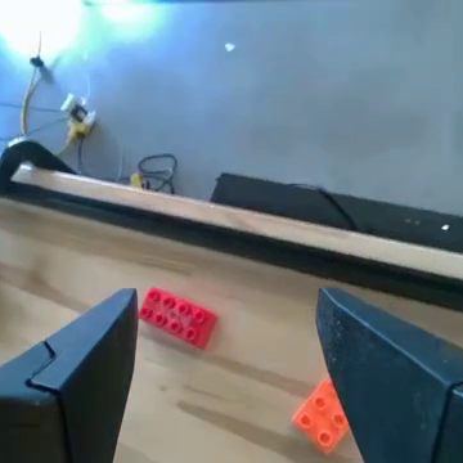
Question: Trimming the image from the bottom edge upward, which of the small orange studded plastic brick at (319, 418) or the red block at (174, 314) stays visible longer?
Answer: the red block

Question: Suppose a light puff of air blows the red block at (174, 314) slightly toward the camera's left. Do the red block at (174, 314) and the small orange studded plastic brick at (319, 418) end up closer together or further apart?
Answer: further apart

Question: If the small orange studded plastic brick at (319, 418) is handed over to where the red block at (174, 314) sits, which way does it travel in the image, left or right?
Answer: left

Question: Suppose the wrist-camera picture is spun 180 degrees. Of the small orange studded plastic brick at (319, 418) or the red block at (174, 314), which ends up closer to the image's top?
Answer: the small orange studded plastic brick

